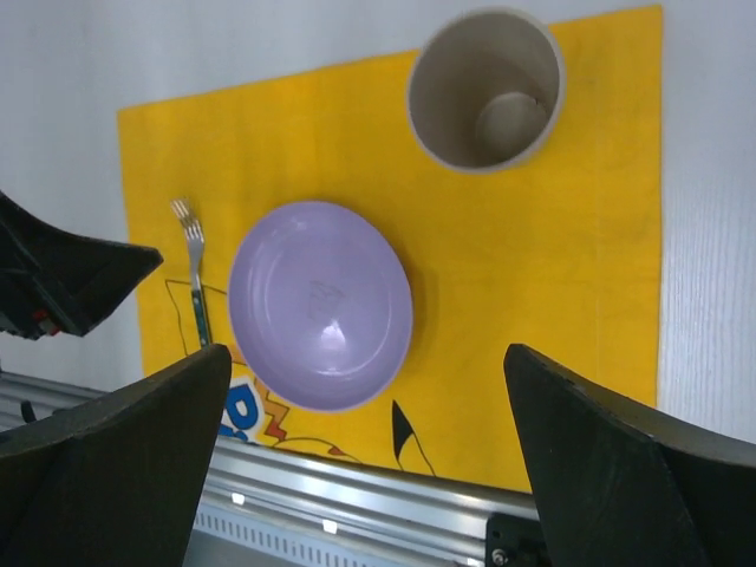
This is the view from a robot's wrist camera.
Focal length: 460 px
Tell me the distance from the viewpoint to the cloth located at 539,254.
1: 37.2 cm
2: 56.5 cm
-> 1
Is the gripper lined up with the cup located at 487,79 to within 4.6 cm?
1: No
2: Yes
-> 1
In the approach direction, what's the distance between the fingertips and the plate located at 321,298?
1: 31.1 cm
2: 20.3 cm
3: 47.6 cm
4: 72.8 cm
-> 2
Left of the end effector or right of it, where's the cloth located at 539,254?
1: left
2: right
-> 2
Gripper needs to go left or right to reach the plate located at 321,298?
1: right
2: left
-> 2
